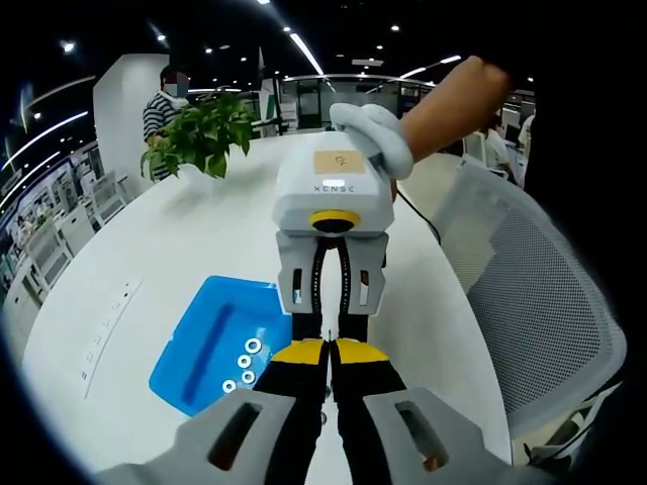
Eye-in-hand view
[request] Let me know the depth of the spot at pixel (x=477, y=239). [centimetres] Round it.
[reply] That's 33 cm.
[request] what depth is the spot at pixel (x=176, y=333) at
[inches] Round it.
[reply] Looks like 7 in.
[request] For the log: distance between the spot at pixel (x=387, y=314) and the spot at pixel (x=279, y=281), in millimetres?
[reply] 160 mm
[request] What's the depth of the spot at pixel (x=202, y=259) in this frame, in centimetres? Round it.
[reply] 36 cm or so.
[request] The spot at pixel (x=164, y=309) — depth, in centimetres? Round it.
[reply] 25 cm from the camera.
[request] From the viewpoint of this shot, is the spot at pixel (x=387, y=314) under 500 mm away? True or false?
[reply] True.
